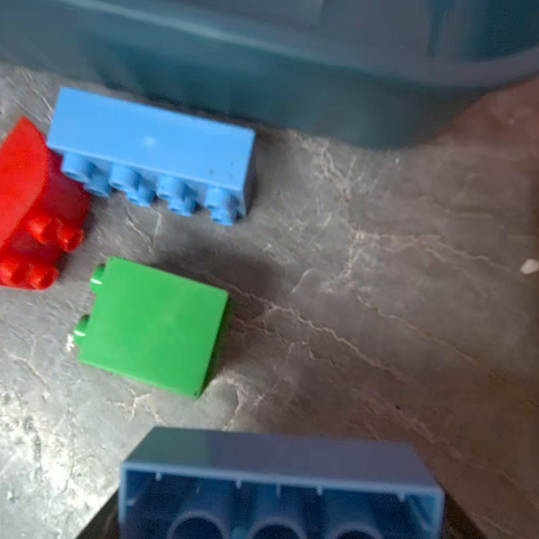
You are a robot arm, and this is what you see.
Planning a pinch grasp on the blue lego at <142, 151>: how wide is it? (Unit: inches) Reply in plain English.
In reality, the blue lego at <142, 151> is 1.3 inches wide.
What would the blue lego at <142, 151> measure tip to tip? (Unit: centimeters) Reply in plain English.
The span of the blue lego at <142, 151> along its longest direction is 6.5 centimeters.
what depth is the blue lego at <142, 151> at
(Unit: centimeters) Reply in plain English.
The blue lego at <142, 151> appears at a camera distance of 11.9 centimeters.
